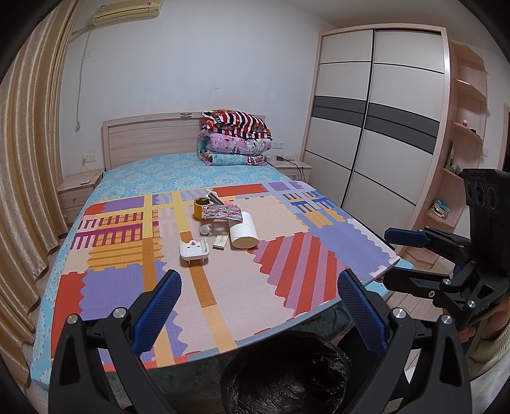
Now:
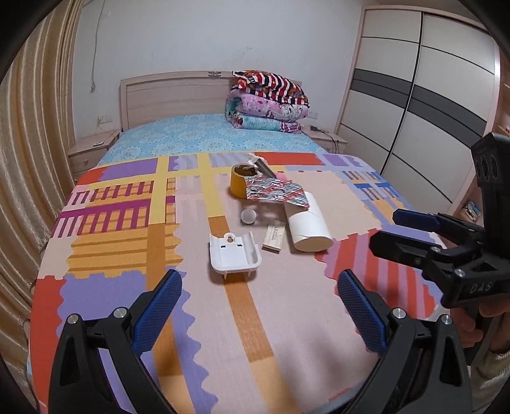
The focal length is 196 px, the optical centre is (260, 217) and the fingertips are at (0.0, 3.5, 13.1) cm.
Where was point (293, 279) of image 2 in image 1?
[231, 263]
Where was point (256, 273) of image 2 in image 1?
[207, 260]
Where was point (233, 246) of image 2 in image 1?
[194, 246]
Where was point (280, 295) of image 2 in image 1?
[222, 272]
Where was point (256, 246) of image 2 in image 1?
[207, 245]
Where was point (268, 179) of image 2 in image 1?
[217, 205]
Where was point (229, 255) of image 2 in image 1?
[192, 251]
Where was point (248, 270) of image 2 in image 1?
[201, 257]
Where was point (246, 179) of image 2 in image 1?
[202, 207]
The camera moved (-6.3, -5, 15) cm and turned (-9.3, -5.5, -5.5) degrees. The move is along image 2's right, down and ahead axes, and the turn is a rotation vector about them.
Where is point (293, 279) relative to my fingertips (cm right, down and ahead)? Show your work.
Match in image 1: (231, 263)
Lens distortion: small
With the camera's turn undone = (231, 263) rotated by (9.3, 5.5, 5.5) degrees = (248, 228)
Disparity in y = 228 - 279 = -51 px
Pixels from centre = 228 - 217 = 11 px
Depth = (focal length * move down - pixels from centre * move ahead) / disparity = (196 * (-5) - 11 * 15) / (-51) = (-980 - 165) / (-51) = -1145 / (-51) = 22.5 cm
Right of the camera ≈ 3.9 cm
Down from the camera ≈ 7.3 cm
From the fingertips = (right, down, depth) - fingertips = (3.9, 7.3, 22.5) - (0.0, 3.5, 13.1) = (3.9, 3.8, 9.4) cm
If I closed now, would that point be between the fingertips? no
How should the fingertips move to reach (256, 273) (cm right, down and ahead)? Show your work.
Match in image 1: (207, 260)
Lens distortion: small
With the camera's turn undone = (207, 260) rotated by (9.3, 5.5, 5.5) degrees = (225, 223)
Disparity in y = 223 - 273 = -50 px
Pixels from centre = 223 - 217 = 6 px
Depth = (focal length * move down - pixels from centre * move ahead) / disparity = (196 * (-5) - 6 * 15) / (-50) = (-980 - 90) / (-50) = -1070 / (-50) = 21.4 cm
Right of the camera = (x - centre x) * depth / focal length = (256 - 260) * 21.4 / 196 = -0.4 cm
Down from the camera = (y - centre y) * depth / focal length = (273 - 217) * 21.4 / 196 = 6.1 cm
From the fingertips = (right, down, depth) - fingertips = (-0.4, 6.1, 21.4) - (0.0, 3.5, 13.1) = (-0.4, 2.6, 8.3) cm
If I closed now, would that point be between the fingertips? no
